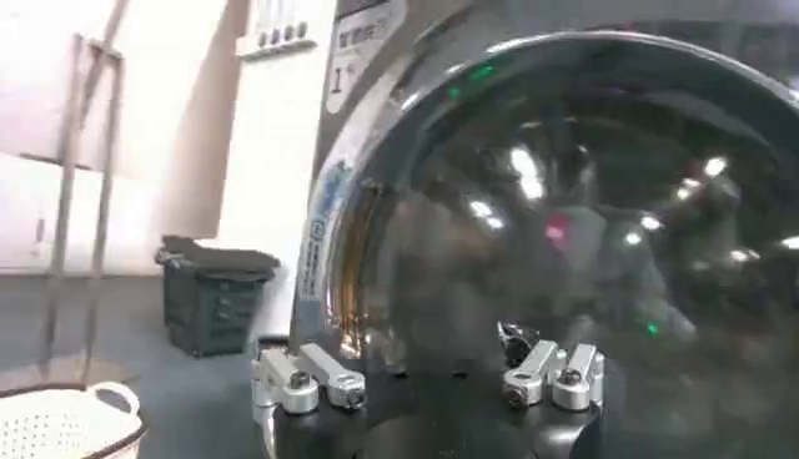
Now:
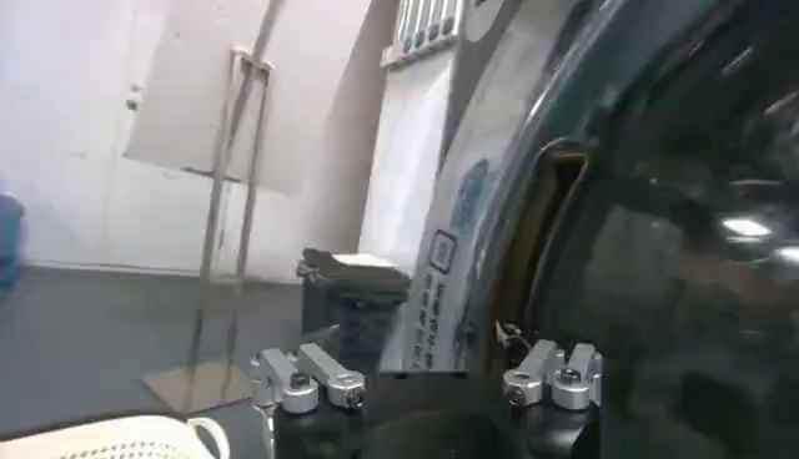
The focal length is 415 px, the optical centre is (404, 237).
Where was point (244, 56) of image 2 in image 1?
[92, 42]
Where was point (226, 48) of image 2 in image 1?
[72, 31]
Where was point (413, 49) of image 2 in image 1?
[269, 45]
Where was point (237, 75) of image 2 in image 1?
[85, 59]
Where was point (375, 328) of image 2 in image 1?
[241, 305]
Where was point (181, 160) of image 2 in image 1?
[20, 145]
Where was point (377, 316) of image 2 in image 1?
[243, 294]
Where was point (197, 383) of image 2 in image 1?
[53, 376]
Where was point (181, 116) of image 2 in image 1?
[18, 99]
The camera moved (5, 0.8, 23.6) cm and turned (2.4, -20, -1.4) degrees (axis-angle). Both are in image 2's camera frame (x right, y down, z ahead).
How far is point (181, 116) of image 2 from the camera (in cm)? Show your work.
In image 1: (18, 99)
Lens distortion: small
Corrected for the turn = (18, 99) rotated by (-2.4, 20, 1.4) degrees = (233, 138)
Shift in x = 233 - 181 = 52 px
Pixels from centre = 233 - 404 = -171 px
Depth = (focal length * move right - pixels from centre * move ahead) / shift = (415 * 5 - (-171) * 23.6) / 52 = (2075 - (-4035.6)) / 52 = 6110.6 / 52 = 117.5 cm
